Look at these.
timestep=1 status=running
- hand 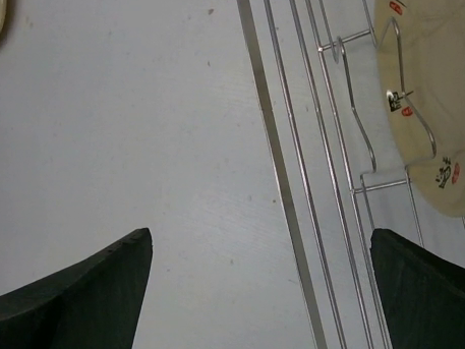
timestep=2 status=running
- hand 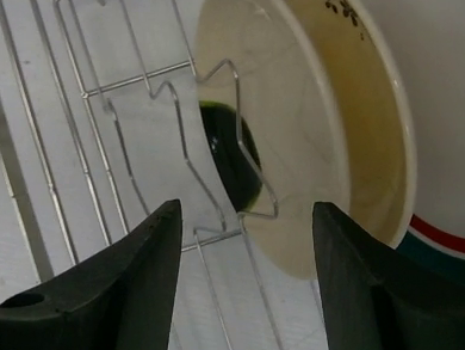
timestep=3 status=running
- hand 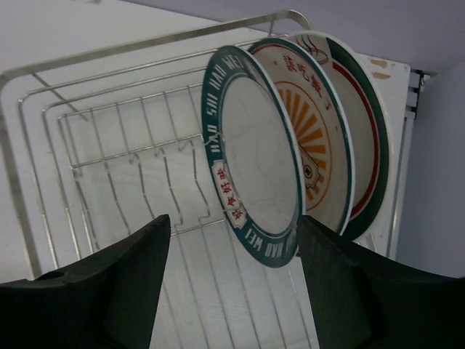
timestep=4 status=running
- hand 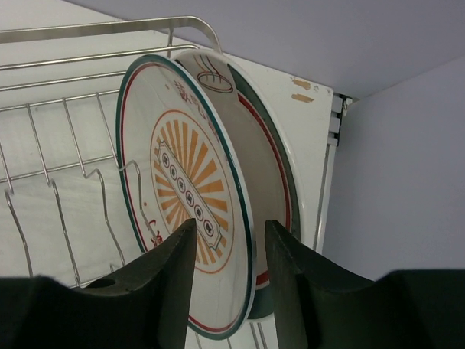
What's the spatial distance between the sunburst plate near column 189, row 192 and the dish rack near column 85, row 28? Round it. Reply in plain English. Roughly 5 in.
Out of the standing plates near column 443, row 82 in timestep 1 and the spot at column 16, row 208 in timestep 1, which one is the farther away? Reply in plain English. The spot at column 16, row 208 in timestep 1, I'd say.
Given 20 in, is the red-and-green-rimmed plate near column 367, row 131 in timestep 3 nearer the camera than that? yes
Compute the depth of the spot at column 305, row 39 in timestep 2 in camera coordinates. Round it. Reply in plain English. 6 in from the camera.
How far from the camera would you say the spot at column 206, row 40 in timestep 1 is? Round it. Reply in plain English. Looks like 15 in.
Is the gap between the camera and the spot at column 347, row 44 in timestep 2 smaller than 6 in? no
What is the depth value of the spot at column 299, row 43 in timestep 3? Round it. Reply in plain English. I'd say 9 in.
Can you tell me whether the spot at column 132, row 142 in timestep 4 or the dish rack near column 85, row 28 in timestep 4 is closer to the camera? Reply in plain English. It looks like the dish rack near column 85, row 28 in timestep 4 is nearer.
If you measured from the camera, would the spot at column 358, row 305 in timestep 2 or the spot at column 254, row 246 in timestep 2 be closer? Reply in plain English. The closer one is the spot at column 358, row 305 in timestep 2.
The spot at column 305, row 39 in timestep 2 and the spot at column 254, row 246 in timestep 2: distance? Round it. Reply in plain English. Estimated: 7 in.
